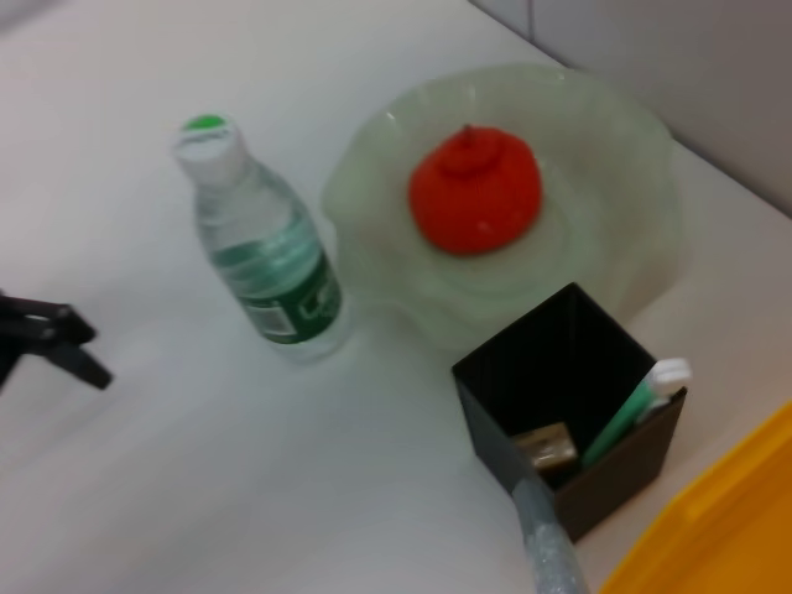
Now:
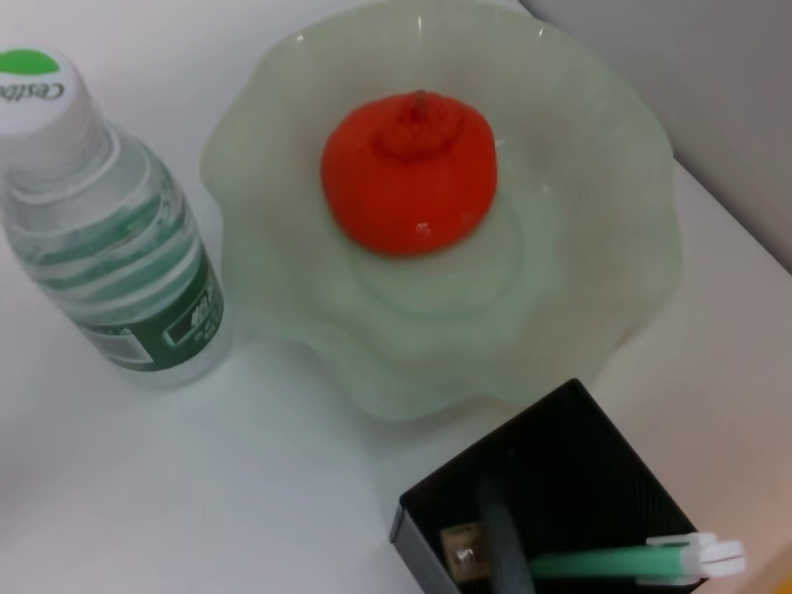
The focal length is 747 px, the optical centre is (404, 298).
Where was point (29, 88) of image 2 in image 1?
[209, 135]
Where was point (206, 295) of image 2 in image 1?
[326, 281]
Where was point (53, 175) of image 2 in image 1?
[225, 185]
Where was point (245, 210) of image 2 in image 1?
[353, 228]
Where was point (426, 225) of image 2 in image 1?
[486, 224]
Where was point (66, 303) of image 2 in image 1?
[232, 281]
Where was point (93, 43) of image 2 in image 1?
[248, 144]
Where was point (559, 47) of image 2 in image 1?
[578, 84]
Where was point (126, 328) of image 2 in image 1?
[275, 300]
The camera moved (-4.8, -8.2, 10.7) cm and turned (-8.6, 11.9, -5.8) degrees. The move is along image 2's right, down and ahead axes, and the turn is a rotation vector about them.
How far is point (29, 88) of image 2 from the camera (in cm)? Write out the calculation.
Same point in image 1: (209, 135)
Lens distortion: small
With the camera's turn undone = (209, 135) rotated by (8.6, -11.9, 5.8) degrees = (43, -37)
Disparity in y = -37 - 88 = -125 px
Pixels from centre = -37 - 298 = -335 px
Depth = (focal length * move down - pixels from centre * move ahead) / disparity = (747 * (-8.2) - (-335) * 10.7) / (-125) = (-6125.4 - (-3584.5)) / (-125) = -2540.9 / (-125) = 20.3 cm
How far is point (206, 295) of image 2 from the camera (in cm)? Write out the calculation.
Same point in image 1: (326, 281)
Lens distortion: small
With the camera's turn undone = (326, 281) rotated by (8.6, -11.9, 5.8) degrees = (169, 147)
Disparity in y = 147 - 295 = -148 px
Pixels from centre = 147 - 298 = -151 px
Depth = (focal length * move down - pixels from centre * move ahead) / disparity = (747 * (-8.2) - (-151) * 10.7) / (-148) = (-6125.4 - (-1615.7)) / (-148) = -4509.7 / (-148) = 30.5 cm
